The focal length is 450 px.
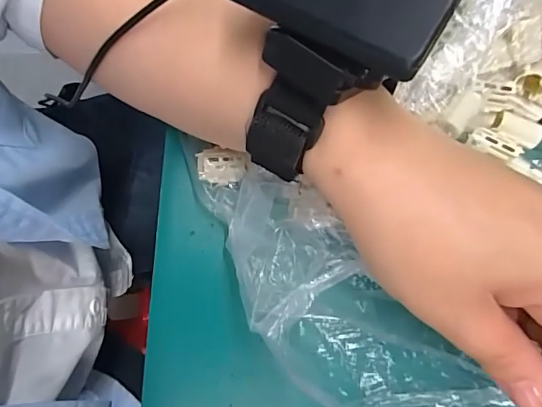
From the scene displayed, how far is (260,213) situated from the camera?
0.195m

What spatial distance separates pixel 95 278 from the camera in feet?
1.001

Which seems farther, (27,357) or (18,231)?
(27,357)

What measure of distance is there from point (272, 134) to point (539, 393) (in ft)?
0.444

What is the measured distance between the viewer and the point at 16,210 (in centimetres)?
19.2

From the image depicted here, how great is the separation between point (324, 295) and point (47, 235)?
5.77 inches

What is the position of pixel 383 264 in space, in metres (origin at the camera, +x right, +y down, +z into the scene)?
(0.040, 0.022, 0.176)

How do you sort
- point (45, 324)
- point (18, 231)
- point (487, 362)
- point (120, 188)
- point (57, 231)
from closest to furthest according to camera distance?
1. point (487, 362)
2. point (18, 231)
3. point (57, 231)
4. point (45, 324)
5. point (120, 188)

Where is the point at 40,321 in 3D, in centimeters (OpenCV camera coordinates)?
(-13.7, 6.8, 25.9)

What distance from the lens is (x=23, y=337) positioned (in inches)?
9.75

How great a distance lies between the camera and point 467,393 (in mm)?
218

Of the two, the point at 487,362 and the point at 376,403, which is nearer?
the point at 487,362

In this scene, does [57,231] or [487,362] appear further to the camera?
[57,231]

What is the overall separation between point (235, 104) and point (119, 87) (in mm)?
68

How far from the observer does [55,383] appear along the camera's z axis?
0.256 meters

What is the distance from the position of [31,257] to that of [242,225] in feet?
0.441

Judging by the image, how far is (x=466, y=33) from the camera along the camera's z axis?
0.193 metres

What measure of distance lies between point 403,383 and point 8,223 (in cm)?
19.6

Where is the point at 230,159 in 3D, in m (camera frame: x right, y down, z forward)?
(-0.021, -0.022, 0.220)

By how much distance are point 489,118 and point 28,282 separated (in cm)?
26.5

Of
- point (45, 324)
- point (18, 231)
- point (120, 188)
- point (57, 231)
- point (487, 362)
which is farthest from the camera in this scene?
point (120, 188)

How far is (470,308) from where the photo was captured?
0.561 feet

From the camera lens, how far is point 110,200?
1.441 feet
